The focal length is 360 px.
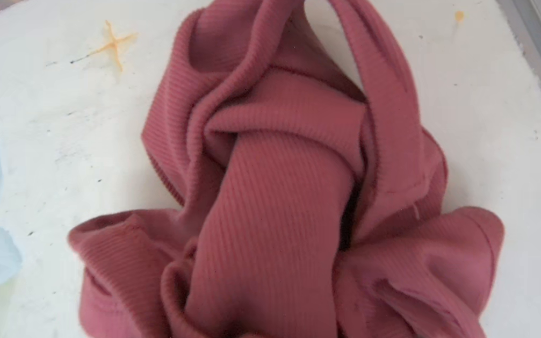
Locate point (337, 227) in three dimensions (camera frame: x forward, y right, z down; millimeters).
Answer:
(115, 21, 17)

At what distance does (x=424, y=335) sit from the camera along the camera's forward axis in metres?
0.124

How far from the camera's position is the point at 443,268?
0.132 meters

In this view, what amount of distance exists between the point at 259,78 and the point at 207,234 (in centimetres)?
4.9

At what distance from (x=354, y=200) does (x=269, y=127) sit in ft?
0.144

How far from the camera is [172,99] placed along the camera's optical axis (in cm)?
11.9

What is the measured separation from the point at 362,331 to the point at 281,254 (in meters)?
0.048

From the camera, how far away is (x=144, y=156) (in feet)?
0.660

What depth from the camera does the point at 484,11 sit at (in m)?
0.184

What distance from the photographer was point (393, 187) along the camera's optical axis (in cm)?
12.4

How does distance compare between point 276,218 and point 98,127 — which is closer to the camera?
point 276,218

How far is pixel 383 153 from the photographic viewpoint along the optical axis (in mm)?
118

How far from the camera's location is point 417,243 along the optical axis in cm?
12.9

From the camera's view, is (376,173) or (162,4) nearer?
(376,173)

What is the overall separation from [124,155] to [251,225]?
12.8 cm

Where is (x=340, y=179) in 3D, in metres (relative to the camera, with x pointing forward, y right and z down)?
(0.116, 0.023, 0.003)

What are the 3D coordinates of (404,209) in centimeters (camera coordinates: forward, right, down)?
(13.6, 5.1, 1.4)

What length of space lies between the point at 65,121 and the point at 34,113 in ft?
0.068

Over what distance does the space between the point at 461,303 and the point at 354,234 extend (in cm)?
4.2

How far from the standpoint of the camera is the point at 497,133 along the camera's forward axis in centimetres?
17.8

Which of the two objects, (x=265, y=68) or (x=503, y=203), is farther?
(x=503, y=203)

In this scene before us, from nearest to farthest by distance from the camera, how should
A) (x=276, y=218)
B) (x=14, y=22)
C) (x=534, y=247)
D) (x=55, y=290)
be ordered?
(x=276, y=218)
(x=534, y=247)
(x=55, y=290)
(x=14, y=22)

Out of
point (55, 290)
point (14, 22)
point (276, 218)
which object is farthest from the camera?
point (14, 22)
